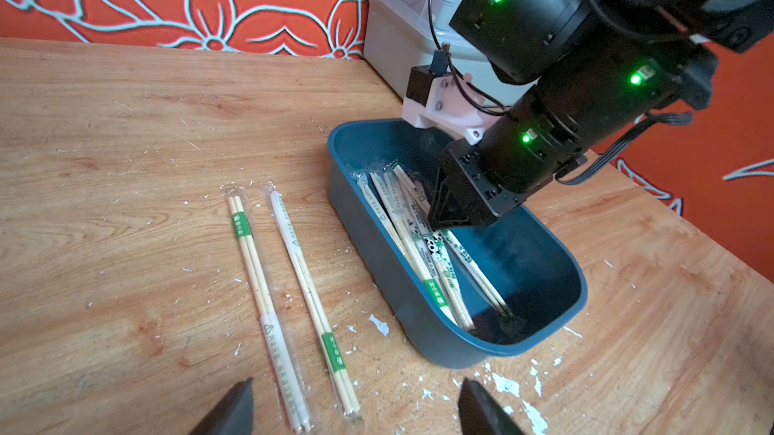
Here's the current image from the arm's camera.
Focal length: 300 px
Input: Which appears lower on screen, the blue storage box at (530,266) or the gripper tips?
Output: In the camera image, the gripper tips appear lower than the blue storage box at (530,266).
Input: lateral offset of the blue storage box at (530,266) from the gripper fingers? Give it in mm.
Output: Lining my fingers up with the blue storage box at (530,266) takes a sideways move of 175 millimetres to the right.
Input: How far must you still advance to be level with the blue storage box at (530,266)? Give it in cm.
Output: Along the gripper's pointing direction, the blue storage box at (530,266) lies ahead of the fingertips by 18.1 centimetres.
